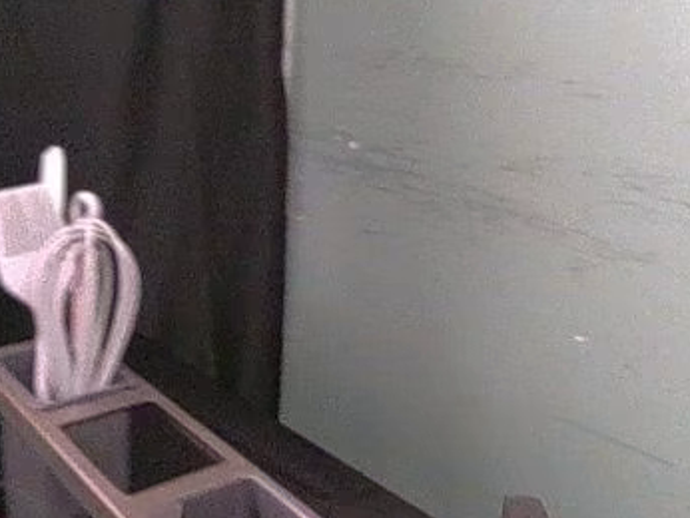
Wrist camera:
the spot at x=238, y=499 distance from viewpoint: 30.0 centimeters
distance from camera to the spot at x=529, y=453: 87.6 centimeters
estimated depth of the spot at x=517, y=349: 86.1 centimeters
